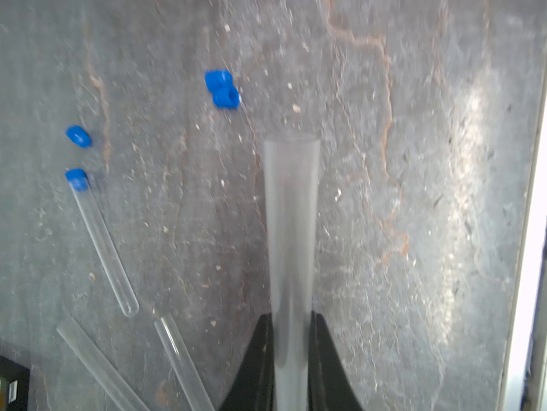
Locate a stopper with one point. Return JSON.
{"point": [76, 178]}
